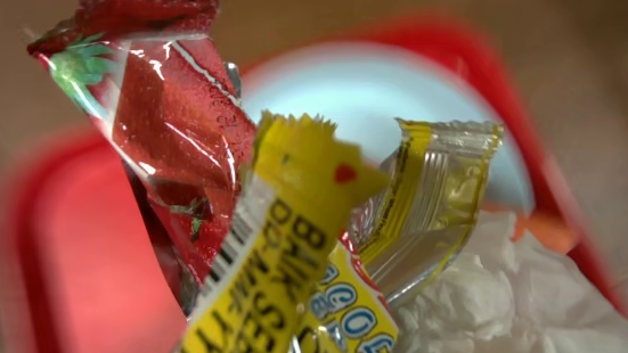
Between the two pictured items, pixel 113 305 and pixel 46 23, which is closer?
pixel 113 305

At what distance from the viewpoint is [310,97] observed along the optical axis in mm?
206

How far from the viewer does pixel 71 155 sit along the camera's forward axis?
8.26 inches

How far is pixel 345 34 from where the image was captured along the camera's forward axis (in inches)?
8.61

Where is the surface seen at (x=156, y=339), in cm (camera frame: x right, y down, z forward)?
(-8.1, 8.4, 19.1)

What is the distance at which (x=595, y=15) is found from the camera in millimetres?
217

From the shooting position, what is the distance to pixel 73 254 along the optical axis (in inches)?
7.87

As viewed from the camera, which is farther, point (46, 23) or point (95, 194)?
point (46, 23)

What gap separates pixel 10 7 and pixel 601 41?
14.11 inches

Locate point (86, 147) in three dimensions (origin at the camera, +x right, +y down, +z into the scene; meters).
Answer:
(-0.127, -0.016, 0.210)

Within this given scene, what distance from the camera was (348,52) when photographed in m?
0.212

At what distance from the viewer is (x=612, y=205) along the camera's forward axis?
7.73 inches

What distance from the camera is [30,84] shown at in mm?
221

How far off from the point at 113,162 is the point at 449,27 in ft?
0.685

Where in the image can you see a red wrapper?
(172, 121)

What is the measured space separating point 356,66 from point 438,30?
0.057 meters

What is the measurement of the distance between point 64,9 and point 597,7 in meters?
0.326

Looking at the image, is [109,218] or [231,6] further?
[231,6]
